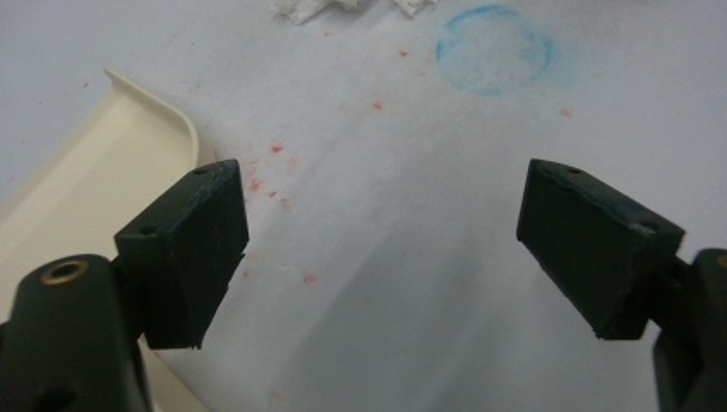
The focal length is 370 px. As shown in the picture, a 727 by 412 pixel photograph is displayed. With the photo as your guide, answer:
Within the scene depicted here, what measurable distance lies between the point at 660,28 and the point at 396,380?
0.161 metres

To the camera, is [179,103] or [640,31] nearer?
[640,31]

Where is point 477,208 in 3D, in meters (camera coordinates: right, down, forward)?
(0.039, 0.001, 0.128)

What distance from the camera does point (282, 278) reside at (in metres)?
0.133

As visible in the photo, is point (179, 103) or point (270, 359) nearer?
point (270, 359)

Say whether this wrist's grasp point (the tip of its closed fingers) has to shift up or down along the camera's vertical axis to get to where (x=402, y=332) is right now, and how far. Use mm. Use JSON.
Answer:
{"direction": "down", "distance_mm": 44}

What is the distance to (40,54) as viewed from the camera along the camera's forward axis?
8.98 inches

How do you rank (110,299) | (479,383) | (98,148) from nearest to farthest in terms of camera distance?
(110,299)
(479,383)
(98,148)

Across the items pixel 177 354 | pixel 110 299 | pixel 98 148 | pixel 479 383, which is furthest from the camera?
pixel 98 148

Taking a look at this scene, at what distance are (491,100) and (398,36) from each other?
5.5 cm

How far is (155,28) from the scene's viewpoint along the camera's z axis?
21.3cm

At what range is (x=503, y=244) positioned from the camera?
121 millimetres

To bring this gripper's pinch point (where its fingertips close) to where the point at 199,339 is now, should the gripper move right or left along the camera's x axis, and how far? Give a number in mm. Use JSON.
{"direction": "left", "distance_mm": 39}

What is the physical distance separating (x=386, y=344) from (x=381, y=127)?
82 millimetres

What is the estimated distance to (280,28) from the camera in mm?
188

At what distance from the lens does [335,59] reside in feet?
0.560

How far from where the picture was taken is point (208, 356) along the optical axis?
0.127m

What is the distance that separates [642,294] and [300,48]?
166mm

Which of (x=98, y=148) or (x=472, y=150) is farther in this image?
(x=98, y=148)

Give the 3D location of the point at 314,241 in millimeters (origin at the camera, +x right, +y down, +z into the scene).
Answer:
(-18, 13, 136)

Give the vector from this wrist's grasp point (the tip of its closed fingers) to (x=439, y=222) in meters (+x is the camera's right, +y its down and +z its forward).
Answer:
(0.021, 0.010, 0.021)

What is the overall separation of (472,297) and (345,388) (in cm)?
4.8

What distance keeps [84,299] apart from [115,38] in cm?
21.7

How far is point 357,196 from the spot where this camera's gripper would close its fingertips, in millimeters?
33

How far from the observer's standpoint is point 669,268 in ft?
0.201

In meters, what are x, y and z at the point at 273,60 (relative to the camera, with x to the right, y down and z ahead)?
(-0.044, -0.070, 0.179)

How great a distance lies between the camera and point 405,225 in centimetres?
13.1
